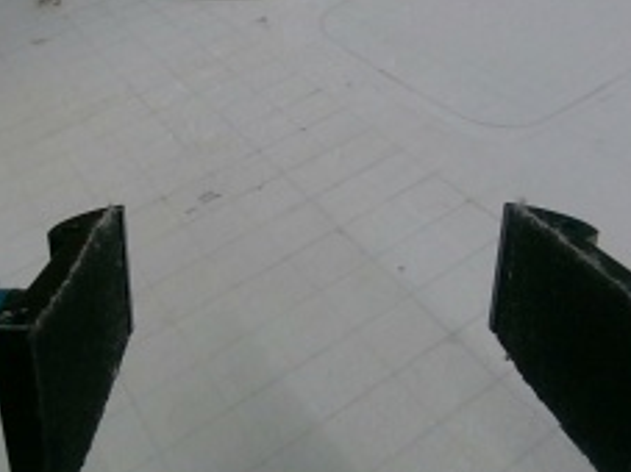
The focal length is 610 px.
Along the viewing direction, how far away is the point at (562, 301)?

It's about 9.0 cm away.

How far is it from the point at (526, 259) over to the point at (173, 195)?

17.5 cm or so.

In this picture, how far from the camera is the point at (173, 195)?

24.7 cm from the camera.

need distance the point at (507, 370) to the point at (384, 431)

Around 4.2 cm, point to point.

